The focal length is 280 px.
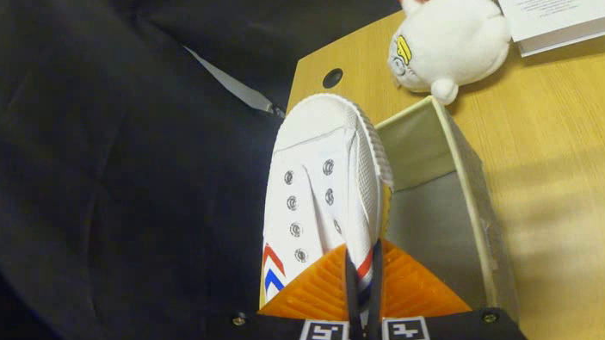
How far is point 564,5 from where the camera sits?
0.172m

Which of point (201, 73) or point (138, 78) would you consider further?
point (201, 73)

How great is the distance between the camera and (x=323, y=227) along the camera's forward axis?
148 millimetres

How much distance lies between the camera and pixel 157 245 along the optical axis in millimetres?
720

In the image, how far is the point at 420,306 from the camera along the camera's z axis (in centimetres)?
8.6

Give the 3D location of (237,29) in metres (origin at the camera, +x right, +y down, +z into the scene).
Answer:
(-0.220, -0.467, 0.739)

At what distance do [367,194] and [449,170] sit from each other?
0.223 m

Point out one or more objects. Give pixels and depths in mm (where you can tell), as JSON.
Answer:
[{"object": "white plush toy", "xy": [450, 42], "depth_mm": 281}, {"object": "open storage box", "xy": [472, 219]}, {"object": "white canvas shoe", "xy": [320, 179]}]

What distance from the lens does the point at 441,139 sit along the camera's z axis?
0.238m

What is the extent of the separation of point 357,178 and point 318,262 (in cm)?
5.0

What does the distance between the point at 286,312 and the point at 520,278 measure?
0.935ft

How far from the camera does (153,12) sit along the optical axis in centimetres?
68.6

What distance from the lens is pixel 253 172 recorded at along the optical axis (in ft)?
3.233

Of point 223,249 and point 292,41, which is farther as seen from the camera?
point 223,249

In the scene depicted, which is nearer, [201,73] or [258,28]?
[258,28]

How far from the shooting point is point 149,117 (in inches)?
29.37

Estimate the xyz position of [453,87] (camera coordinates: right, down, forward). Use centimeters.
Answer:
(19.3, -12.1, 31.2)

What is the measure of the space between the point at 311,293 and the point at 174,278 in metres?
0.804
